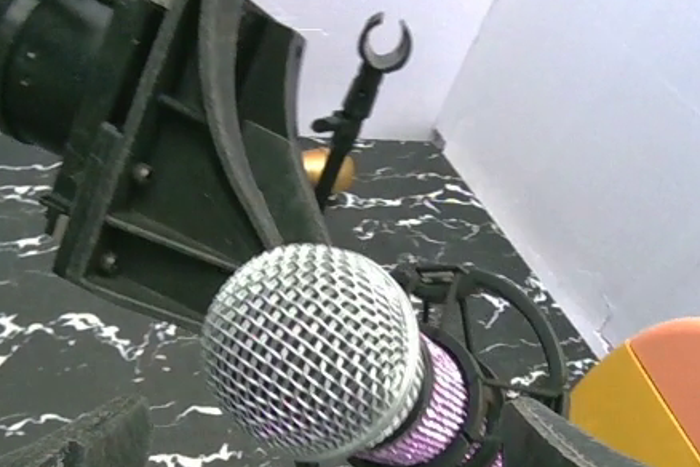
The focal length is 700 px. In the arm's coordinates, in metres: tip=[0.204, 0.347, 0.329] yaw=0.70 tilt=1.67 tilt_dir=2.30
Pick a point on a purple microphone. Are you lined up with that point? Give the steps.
Purple microphone: pixel (322, 362)
Going straight down, the gripper lands at: (322, 410)
Offset right in the picture ~ -0.005 m
Offset up in the picture ~ 0.000 m
Picture right, in the arm's axes = (cos(yaw), sin(yaw)) = (cos(0.70), sin(0.70)) = (0.765, 0.644)
Picture up, in the arm's axes = (-sin(yaw), cos(yaw)) = (-0.644, 0.765)
Move = offset right * picture right + offset up * picture up = -0.005 * (0.765, 0.644) + 0.000 * (-0.644, 0.765) = (-0.004, -0.003) m
Goal = tip + move = (0.204, 0.347) + (-0.004, -0.003) = (0.200, 0.344) m
Length of the move = sqrt((-0.004)**2 + (-0.003)**2) = 0.005 m
Lined up (within 0.02 m)? 0.005 < 0.02, so yes
